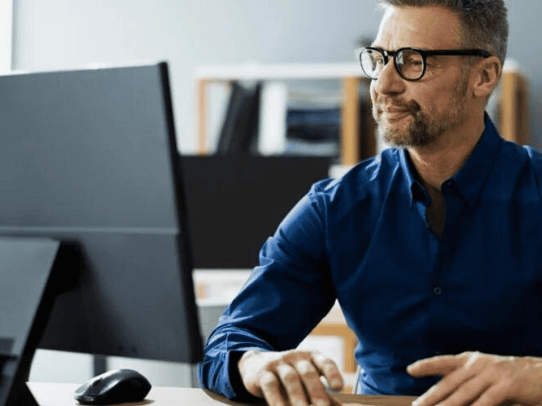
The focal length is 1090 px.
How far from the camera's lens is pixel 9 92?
131 centimetres

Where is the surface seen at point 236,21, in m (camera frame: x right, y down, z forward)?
(-0.17, -0.90, 5.41)

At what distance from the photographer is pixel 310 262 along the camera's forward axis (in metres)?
1.82

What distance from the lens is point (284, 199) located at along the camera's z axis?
11.0 feet

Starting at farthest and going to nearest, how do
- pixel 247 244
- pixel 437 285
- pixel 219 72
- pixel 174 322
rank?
pixel 219 72 → pixel 247 244 → pixel 437 285 → pixel 174 322

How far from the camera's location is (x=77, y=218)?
1.28 meters

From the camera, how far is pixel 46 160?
129 cm

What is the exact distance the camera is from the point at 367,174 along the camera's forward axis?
6.20 ft

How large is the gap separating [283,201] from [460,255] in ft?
5.27

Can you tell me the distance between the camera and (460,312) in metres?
1.76

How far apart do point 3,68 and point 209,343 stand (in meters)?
4.04

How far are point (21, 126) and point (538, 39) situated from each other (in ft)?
13.5

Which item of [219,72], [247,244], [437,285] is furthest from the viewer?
[219,72]

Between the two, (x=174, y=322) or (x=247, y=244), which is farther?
(x=247, y=244)

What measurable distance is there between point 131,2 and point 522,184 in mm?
4008

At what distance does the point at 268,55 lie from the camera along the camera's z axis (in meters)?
5.38

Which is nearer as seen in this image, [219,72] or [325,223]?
[325,223]

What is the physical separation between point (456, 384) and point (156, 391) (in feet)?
1.68

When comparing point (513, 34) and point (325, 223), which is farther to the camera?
point (513, 34)

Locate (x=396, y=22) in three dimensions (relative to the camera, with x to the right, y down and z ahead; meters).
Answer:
(0.21, -0.30, 1.84)

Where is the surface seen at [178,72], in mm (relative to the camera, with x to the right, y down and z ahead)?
(-463, -650, 5463)

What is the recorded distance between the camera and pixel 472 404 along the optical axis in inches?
50.5

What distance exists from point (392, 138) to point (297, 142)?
309cm
